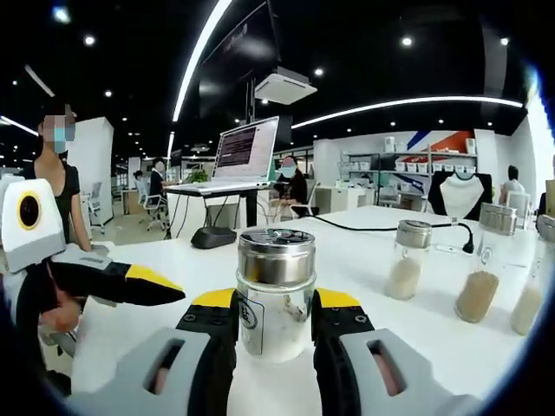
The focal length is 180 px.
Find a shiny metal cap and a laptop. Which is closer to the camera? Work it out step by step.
Shiny metal cap: pixel (276, 257), depth ≈ 8.5 cm
Laptop: pixel (244, 162), depth ≈ 65.8 cm
Depths: 8.5 < 65.8
Closer: shiny metal cap
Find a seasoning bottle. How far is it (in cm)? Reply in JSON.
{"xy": [413, 237], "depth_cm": 14.9}
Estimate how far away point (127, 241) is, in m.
2.219
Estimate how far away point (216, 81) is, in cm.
64.5
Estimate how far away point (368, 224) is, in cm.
52.1
